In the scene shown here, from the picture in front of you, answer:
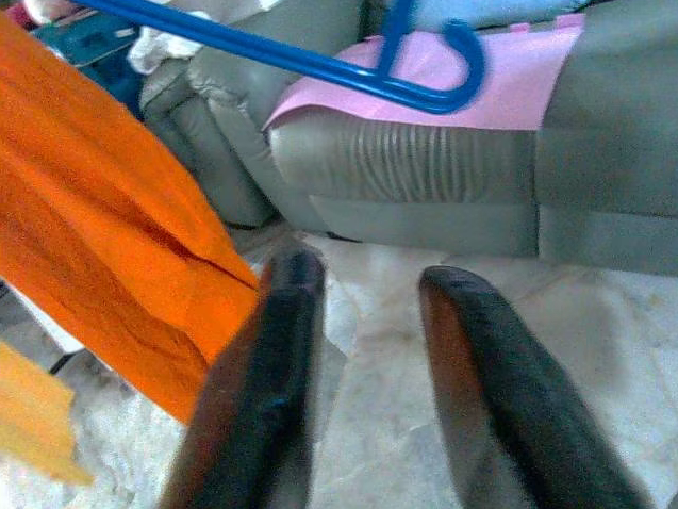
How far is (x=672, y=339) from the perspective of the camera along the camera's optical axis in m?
0.77

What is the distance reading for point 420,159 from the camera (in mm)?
789

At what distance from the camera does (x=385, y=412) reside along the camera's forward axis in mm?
840

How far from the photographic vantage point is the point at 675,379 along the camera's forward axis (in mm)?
717

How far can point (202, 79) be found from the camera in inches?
36.58

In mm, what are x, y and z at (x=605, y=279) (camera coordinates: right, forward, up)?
(553, 881, -52)

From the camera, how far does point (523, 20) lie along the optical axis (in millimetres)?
934

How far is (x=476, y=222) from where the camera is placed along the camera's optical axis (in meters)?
0.89

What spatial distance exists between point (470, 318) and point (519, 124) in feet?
2.23

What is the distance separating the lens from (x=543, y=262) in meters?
0.95

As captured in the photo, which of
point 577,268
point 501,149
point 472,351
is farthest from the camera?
point 577,268

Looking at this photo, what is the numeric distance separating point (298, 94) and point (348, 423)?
2.219 ft

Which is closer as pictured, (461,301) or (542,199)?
(461,301)

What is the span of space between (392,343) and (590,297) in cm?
41.8

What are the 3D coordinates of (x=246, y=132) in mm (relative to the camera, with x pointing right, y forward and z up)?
(-220, 1011, 289)

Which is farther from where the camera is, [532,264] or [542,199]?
[532,264]

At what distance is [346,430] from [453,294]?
83.1 cm

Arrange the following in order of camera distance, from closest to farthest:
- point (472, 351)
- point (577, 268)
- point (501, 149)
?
point (472, 351), point (501, 149), point (577, 268)

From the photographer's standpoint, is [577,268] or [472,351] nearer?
[472,351]

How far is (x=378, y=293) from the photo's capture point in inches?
41.63

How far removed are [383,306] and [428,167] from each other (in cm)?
36.8

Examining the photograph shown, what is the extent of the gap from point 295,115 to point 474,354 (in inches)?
34.31

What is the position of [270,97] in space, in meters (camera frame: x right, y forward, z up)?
(-0.148, 0.921, 0.339)
